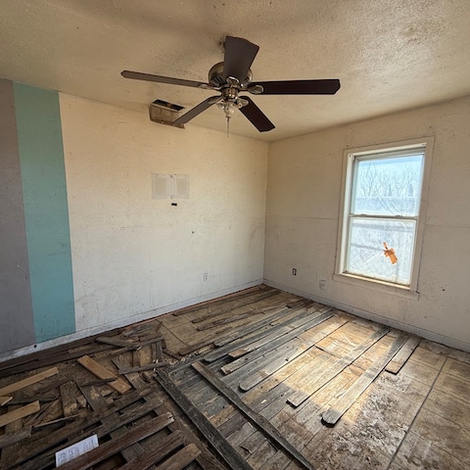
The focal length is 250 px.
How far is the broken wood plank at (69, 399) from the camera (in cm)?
188.2
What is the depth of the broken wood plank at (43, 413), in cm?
174.6
